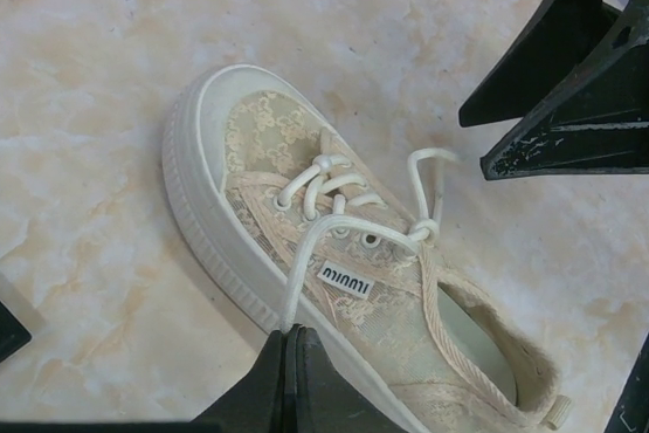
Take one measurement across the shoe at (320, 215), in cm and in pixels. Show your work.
Physical size ≈ 21.9 cm
Edge pixels: (173, 112), (557, 381)
Apparent size = √((557 - 173)² + (381 - 112)²) = 469 px
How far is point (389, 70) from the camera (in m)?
0.380
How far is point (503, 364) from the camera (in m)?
0.228
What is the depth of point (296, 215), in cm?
23.9
